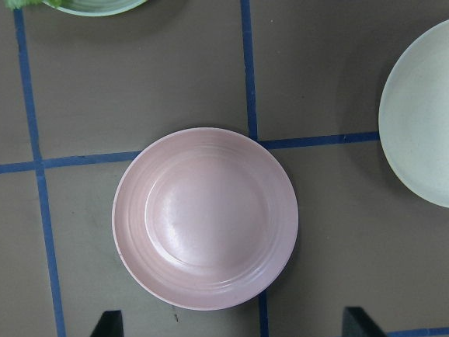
EE-frame delta to the pink plate at (204, 209): 12 mm left, 4 mm up, 255 mm forward
